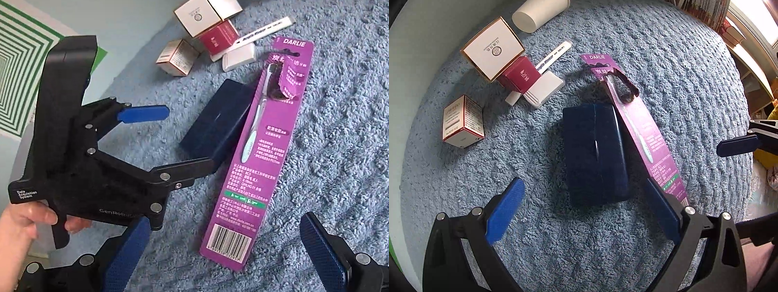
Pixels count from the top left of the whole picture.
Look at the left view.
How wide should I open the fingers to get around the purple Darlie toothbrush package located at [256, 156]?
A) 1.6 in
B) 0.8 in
A
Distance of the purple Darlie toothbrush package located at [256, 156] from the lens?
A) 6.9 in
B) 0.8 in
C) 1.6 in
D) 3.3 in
A
